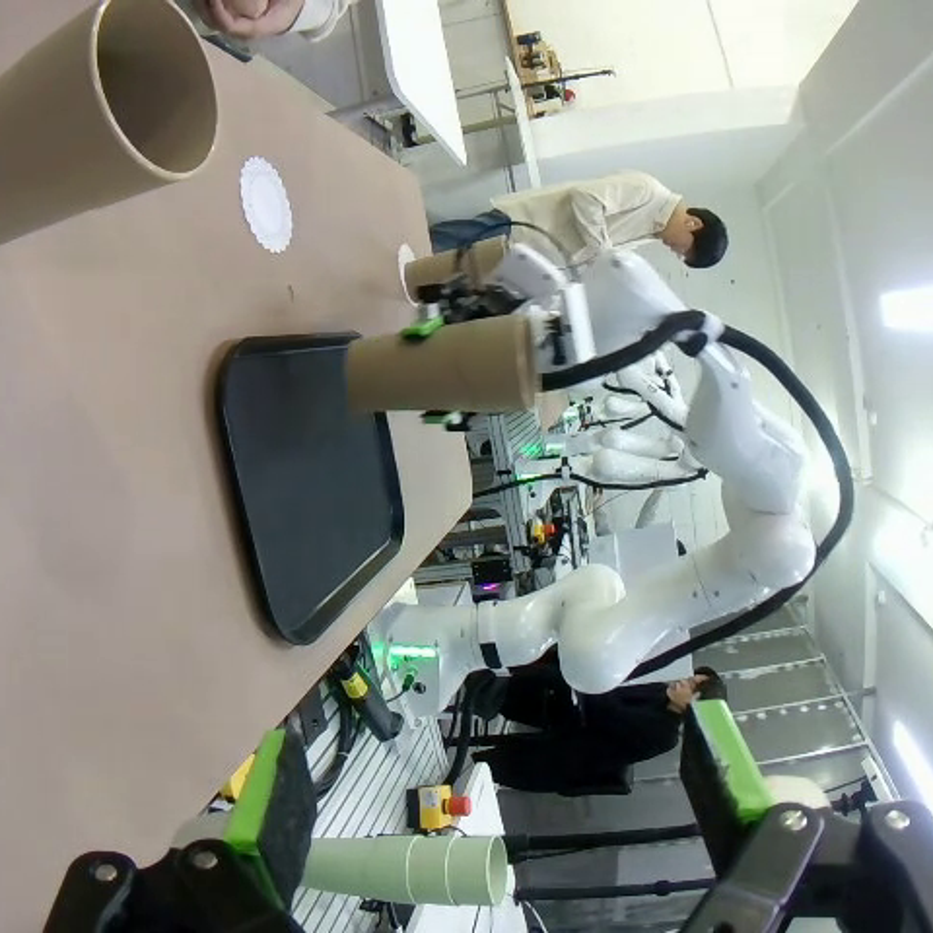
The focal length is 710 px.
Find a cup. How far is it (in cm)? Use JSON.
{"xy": [103, 115], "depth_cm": 19.2}
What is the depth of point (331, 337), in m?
0.70
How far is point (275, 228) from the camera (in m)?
0.63
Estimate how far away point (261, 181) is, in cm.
60.8
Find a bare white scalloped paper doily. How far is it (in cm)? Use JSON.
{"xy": [263, 195], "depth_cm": 60.9}
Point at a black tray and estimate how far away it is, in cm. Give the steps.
Position in the image: (311, 465)
Endpoints: (285, 337), (340, 610)
Size in the image = √((340 − 285)² + (610 − 337)²) = 278 px
True size ≈ 26.1 cm
Depth = focal length × true size ÷ size in the image = 710 × 26.1 ÷ 278 = 66.7 cm
